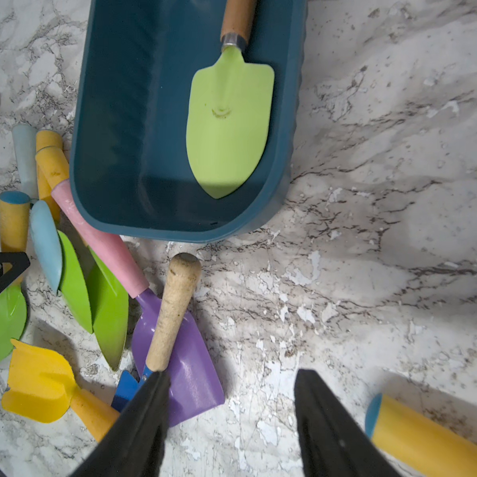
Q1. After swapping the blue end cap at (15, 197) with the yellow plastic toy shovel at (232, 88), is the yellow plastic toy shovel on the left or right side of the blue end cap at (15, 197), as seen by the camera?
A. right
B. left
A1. B

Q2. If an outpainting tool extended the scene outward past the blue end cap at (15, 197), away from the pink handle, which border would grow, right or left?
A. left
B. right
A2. A

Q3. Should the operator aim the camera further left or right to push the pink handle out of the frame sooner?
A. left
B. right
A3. B

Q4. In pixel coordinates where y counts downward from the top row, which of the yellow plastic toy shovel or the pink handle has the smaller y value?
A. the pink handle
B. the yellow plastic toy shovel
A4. B

